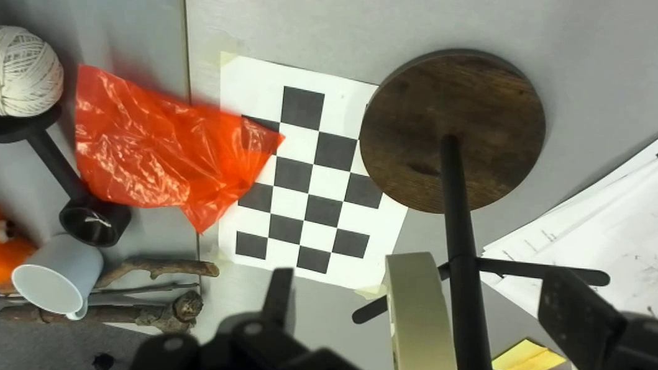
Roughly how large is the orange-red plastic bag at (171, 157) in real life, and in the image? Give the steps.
Real span ≈ 18.4 cm
Edge pixels: (75, 124), (251, 185)
Apparent span = √((251 − 75)² + (185 − 124)²) = 186 px
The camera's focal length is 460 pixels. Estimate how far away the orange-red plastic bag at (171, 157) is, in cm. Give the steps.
Distance = focal length × real span ÷ apparent span = 460 × 18.4 ÷ 186 = 45.5 cm
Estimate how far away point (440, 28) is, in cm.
38.3
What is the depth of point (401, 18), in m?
0.383
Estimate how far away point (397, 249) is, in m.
0.540
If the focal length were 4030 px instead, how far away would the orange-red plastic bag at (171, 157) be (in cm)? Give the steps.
Distance = focal length × real span ÷ apparent span = 4030 × 18.4 ÷ 186 = 398.7 cm
